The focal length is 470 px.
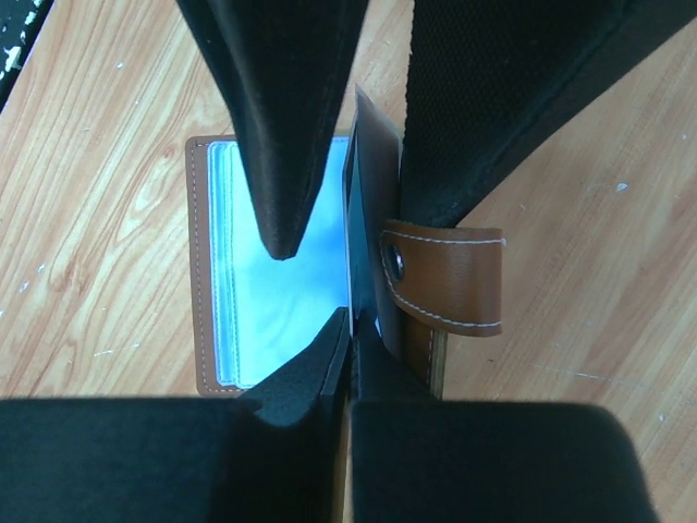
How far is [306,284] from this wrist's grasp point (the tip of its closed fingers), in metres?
0.034

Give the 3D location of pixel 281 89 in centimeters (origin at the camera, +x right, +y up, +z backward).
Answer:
(-0.8, 2.0, -5.4)

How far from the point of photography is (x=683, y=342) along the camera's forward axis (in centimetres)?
17.0

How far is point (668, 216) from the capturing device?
0.552 ft

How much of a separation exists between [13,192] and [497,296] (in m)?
0.210

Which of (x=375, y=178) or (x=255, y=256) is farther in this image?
(x=255, y=256)

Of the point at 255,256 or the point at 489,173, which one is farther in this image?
the point at 255,256

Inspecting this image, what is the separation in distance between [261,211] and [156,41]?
15.2 centimetres

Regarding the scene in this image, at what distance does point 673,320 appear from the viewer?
170mm

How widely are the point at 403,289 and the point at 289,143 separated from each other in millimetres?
56

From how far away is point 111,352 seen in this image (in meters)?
0.204

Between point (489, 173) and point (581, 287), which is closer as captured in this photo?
point (489, 173)

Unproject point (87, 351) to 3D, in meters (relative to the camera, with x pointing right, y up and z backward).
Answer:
(-0.112, -0.039, -0.206)

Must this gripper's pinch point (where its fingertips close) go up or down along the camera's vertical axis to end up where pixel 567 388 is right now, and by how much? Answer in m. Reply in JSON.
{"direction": "down", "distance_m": 0.031}

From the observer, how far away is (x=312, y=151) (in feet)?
0.215

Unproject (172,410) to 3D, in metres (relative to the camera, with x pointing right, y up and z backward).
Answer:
(-0.012, -0.011, -0.034)

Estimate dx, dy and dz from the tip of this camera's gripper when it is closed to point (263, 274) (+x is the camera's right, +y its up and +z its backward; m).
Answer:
(-0.034, 0.014, -0.034)

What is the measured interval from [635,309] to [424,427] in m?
0.174

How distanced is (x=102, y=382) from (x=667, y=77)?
257mm

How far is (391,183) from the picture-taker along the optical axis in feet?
0.416

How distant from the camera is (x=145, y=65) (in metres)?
0.195

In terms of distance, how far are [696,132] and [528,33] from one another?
0.146 metres

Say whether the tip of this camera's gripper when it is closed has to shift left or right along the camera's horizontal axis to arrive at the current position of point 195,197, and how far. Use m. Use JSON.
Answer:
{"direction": "left", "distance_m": 0.064}

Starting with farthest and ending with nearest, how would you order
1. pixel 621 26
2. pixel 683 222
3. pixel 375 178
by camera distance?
pixel 683 222 > pixel 375 178 > pixel 621 26

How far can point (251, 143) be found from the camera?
0.067m

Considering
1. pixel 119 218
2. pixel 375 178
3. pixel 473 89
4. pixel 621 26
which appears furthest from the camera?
pixel 119 218

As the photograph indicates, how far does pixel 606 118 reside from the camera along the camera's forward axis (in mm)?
170
